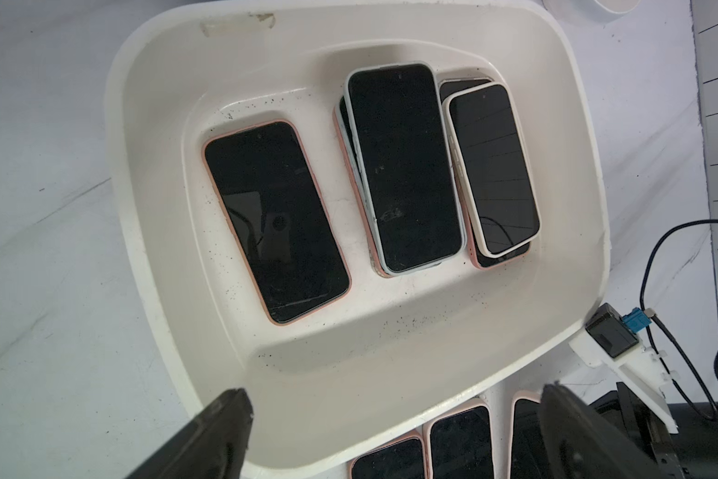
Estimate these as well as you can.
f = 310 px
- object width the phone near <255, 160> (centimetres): 7.3
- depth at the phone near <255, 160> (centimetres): 25.2
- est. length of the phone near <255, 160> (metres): 0.152
